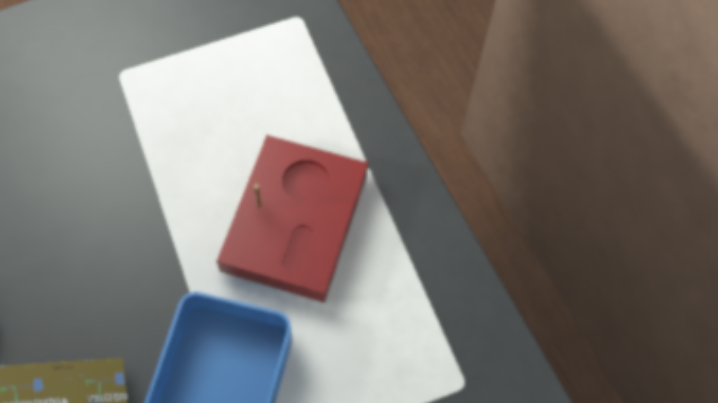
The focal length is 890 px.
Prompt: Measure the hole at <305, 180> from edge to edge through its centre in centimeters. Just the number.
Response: 4.5

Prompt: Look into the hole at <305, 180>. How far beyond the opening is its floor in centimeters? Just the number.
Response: 0.7

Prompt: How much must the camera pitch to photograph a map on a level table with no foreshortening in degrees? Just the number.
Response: 25

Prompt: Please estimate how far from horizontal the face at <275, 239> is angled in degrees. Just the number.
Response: 0

